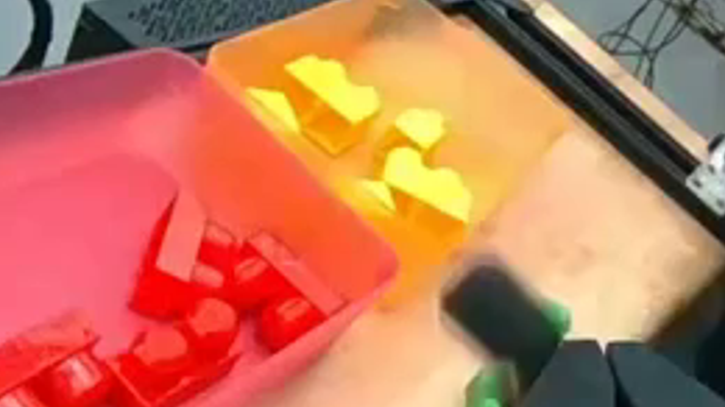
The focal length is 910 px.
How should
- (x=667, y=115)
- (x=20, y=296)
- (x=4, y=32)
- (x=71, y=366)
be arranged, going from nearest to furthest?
(x=71, y=366)
(x=20, y=296)
(x=667, y=115)
(x=4, y=32)

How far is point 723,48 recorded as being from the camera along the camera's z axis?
3.58 metres

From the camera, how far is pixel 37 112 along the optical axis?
0.50m

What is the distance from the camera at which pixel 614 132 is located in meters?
0.85

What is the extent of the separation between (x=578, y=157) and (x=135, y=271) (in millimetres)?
446

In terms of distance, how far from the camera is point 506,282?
12.29 inches

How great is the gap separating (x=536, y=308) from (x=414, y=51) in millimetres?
464

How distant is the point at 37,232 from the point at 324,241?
14.4 centimetres

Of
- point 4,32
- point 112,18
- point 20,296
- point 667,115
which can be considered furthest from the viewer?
point 4,32

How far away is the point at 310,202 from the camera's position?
516mm

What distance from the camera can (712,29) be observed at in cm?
356.3

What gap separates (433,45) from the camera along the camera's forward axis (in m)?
0.74

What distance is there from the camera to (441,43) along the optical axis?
74.0 cm

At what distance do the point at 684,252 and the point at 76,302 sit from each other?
1.714ft

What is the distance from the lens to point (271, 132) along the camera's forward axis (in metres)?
0.53

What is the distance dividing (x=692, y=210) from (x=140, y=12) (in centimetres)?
71.2

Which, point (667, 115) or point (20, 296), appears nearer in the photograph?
point (20, 296)

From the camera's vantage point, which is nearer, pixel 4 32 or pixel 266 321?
pixel 266 321

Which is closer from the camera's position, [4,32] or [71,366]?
[71,366]

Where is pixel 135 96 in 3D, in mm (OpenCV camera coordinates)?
(-126, -60, 545)

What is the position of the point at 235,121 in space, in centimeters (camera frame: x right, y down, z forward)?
(-6.9, -4.6, 53.7)

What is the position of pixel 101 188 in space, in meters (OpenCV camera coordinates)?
(-0.140, -0.008, 0.528)

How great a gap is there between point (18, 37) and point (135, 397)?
5.516ft
